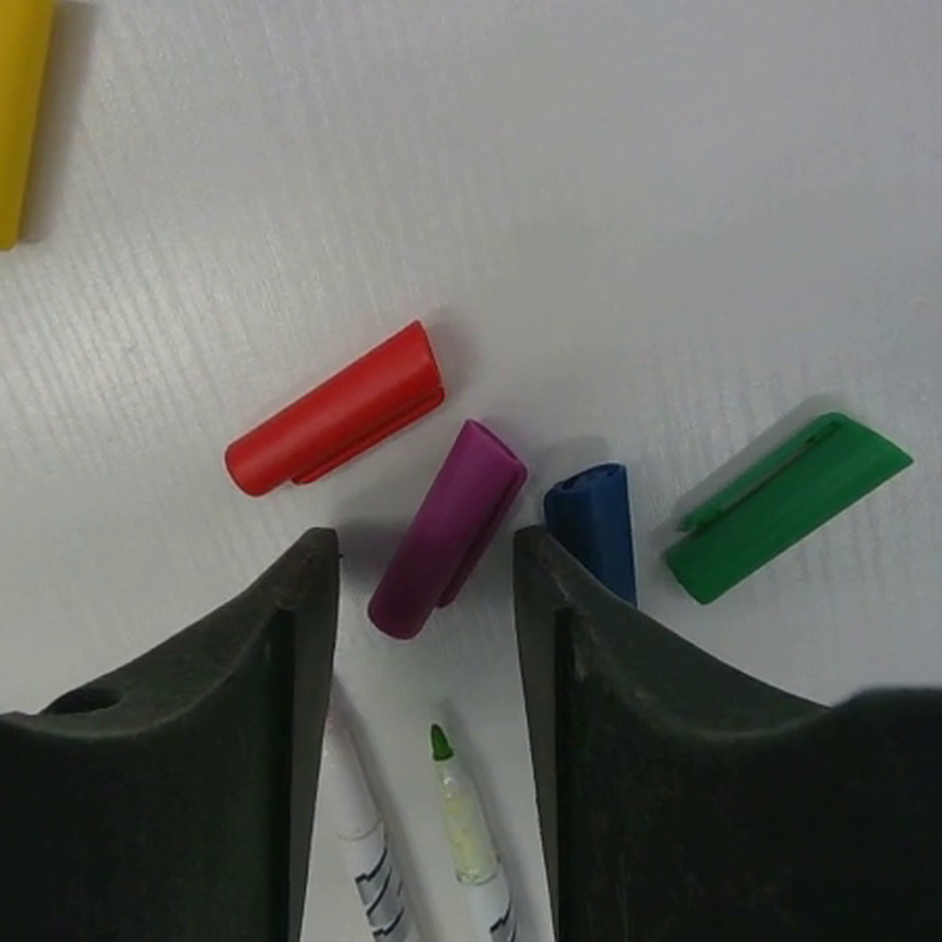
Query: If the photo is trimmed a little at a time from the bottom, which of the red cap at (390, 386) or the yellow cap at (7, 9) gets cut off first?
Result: the red cap
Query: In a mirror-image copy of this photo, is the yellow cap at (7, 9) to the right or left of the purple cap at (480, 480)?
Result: right
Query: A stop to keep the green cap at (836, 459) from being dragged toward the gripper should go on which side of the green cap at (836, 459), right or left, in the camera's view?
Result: left
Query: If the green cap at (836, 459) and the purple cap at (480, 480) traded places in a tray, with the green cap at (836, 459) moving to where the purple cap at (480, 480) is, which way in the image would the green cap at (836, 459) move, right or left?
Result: left
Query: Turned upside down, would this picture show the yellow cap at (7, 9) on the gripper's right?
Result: yes
